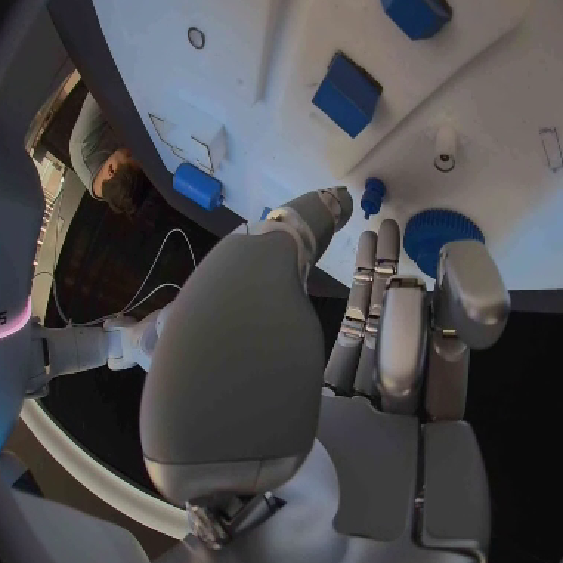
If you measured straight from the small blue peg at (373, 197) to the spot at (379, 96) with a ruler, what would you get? 0.058m
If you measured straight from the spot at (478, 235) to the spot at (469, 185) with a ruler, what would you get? 0.038m
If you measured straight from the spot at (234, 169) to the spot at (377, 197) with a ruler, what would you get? 0.150m
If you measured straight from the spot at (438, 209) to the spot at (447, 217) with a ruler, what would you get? 0.008m
